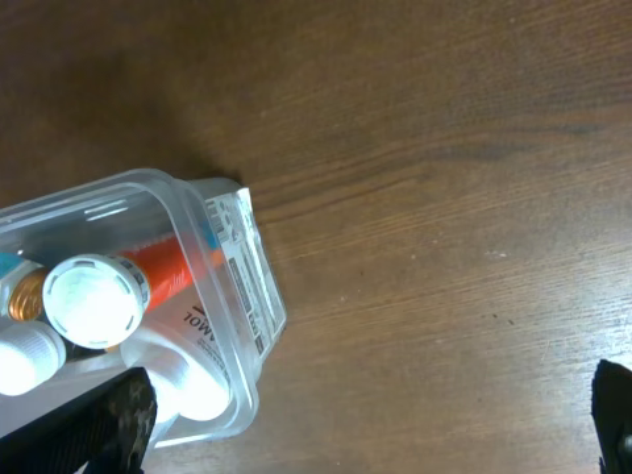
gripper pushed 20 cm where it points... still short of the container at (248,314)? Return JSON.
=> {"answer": false}
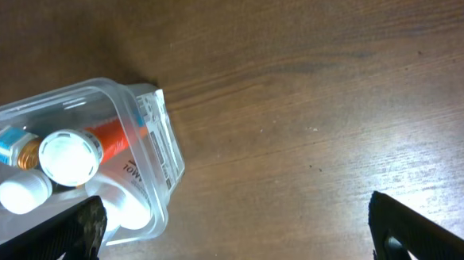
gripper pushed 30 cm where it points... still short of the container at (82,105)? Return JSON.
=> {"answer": false}
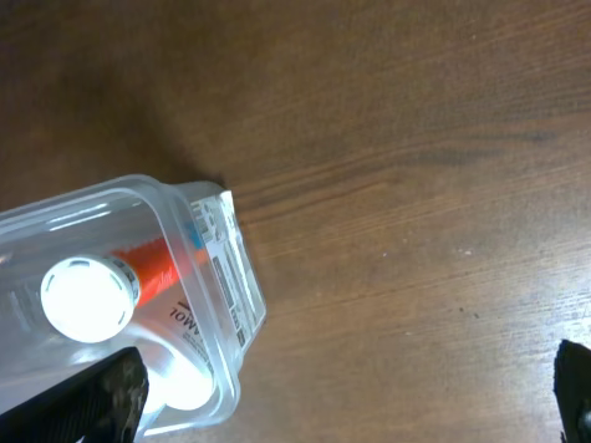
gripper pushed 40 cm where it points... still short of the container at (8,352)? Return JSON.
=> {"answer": false}
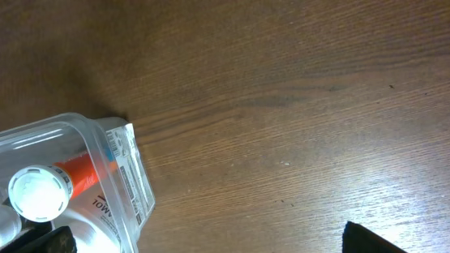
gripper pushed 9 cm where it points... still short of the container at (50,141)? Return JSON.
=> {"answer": true}
